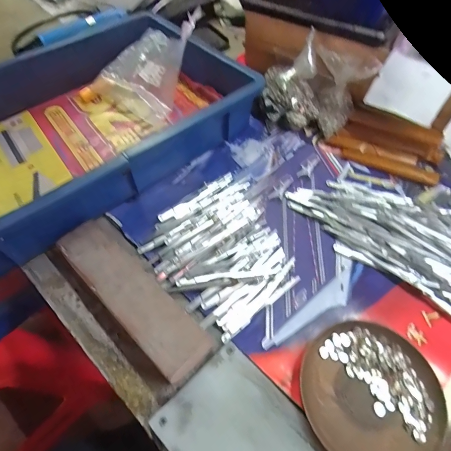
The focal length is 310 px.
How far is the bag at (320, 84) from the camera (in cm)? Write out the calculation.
Opposite edges: (267, 124), (381, 64)
Physical size ≈ 18.2 cm
Apparent size = √((381 - 267)² + (124 - 64)²) = 129 px
Distance = focal length × physical size / apparent size = 310 × 18.2 / 129 = 43.7 cm
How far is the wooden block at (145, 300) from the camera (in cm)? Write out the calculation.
Opposite edges: (76, 227), (197, 366)
Physical size ≈ 18.2 cm
Apparent size = √((197 - 76)² + (366 - 227)²) = 184 px
Distance = focal length × physical size / apparent size = 310 × 18.2 / 184 = 30.7 cm
